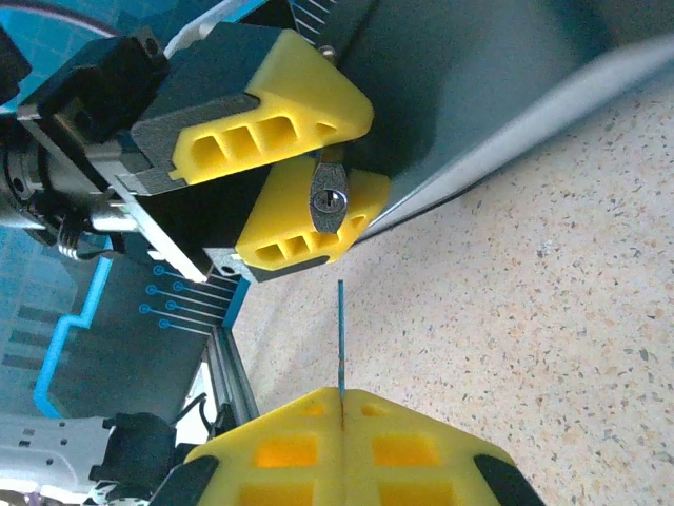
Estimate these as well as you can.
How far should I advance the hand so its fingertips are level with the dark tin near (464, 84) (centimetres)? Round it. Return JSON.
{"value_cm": 7}
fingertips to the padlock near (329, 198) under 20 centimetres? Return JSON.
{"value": true}
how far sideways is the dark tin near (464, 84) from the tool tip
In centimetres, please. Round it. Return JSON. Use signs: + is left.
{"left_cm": -4}
